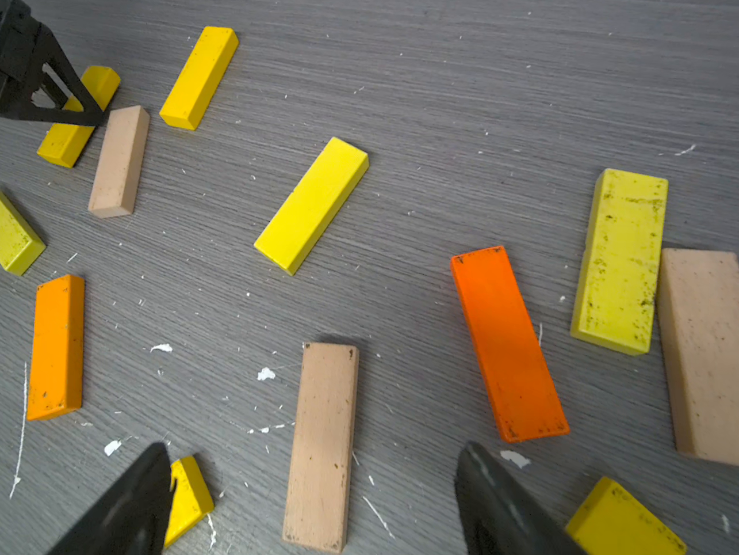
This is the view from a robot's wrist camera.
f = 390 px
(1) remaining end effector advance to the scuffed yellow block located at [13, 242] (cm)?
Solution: ~21.1 centimeters
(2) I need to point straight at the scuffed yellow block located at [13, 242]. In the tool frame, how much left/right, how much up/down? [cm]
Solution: left by 25.0 centimeters / down by 5.2 centimeters
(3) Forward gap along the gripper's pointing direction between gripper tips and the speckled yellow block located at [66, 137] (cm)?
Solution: ~27.0 centimeters
